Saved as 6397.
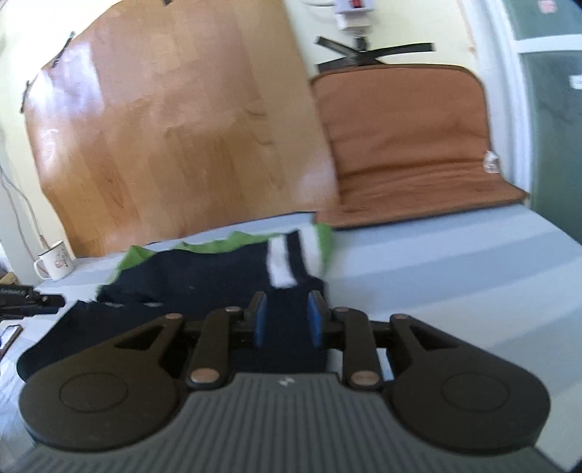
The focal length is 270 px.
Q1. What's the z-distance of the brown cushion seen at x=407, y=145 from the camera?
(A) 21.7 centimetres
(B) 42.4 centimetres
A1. B

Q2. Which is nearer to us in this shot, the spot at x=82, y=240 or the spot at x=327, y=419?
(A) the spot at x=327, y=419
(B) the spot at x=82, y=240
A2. A

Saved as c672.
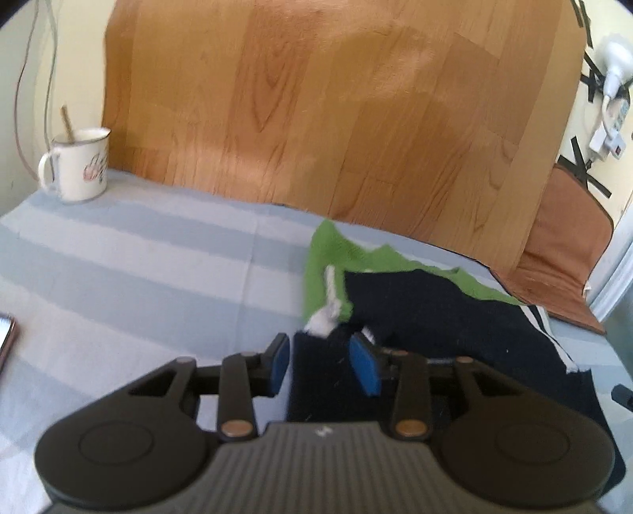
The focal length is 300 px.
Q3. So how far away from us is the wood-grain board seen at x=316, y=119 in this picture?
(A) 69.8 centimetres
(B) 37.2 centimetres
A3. B

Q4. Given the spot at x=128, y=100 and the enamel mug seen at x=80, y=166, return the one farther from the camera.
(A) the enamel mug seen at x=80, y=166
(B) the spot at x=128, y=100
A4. B

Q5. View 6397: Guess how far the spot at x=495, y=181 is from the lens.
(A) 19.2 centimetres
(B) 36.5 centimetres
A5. B

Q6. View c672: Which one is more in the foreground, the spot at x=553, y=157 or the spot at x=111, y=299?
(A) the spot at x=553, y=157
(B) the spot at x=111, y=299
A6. B

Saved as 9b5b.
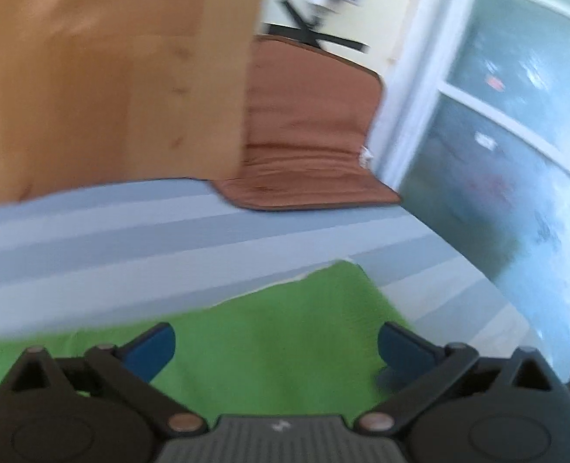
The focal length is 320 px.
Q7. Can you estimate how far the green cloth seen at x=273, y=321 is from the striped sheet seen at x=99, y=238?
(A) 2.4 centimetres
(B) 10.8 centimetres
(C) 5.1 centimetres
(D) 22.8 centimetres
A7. D

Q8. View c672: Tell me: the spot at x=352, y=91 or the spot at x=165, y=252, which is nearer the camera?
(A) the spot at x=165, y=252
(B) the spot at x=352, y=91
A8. A

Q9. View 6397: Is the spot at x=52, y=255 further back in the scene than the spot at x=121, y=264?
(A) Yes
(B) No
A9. A

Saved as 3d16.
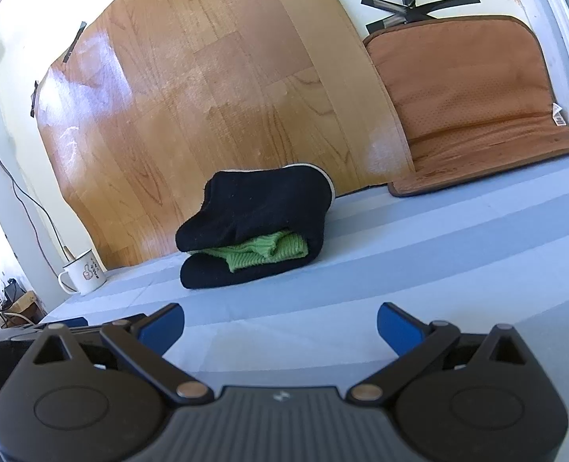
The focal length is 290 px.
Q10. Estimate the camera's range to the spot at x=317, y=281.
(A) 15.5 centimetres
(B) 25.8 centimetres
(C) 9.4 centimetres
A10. B

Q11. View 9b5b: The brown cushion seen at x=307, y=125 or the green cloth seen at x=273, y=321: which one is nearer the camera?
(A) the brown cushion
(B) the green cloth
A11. B

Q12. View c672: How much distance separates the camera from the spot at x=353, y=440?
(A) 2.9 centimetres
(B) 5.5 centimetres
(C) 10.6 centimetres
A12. B

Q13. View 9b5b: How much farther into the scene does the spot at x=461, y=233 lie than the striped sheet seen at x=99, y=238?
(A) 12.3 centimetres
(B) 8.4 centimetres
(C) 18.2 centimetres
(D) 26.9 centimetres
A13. D

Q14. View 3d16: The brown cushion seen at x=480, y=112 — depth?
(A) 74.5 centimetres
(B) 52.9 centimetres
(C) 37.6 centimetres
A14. C

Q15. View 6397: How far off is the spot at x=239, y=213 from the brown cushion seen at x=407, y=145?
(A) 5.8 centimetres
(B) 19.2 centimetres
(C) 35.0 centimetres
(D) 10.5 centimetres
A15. C

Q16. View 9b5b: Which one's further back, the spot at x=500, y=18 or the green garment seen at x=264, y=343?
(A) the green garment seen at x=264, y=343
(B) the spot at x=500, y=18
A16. B

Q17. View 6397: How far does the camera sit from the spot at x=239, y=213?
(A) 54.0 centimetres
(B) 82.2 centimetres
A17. A

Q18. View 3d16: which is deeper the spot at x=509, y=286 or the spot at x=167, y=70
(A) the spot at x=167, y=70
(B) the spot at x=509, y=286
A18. A

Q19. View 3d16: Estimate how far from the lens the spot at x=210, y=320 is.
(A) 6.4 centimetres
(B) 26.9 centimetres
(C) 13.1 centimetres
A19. B

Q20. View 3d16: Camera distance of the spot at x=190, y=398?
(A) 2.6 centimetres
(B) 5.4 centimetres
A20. B

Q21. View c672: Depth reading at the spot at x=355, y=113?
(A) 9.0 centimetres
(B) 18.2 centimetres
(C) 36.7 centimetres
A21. C

